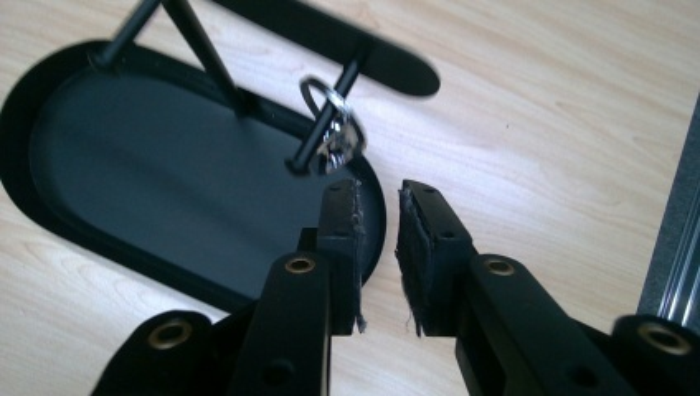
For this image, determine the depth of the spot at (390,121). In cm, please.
30.7 cm

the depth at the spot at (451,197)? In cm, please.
30.1 cm

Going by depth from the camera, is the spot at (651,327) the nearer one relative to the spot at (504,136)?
Yes

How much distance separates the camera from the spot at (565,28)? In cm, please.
32.8 cm

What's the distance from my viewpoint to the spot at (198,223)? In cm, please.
28.5 cm

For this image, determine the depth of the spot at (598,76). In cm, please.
32.5 cm

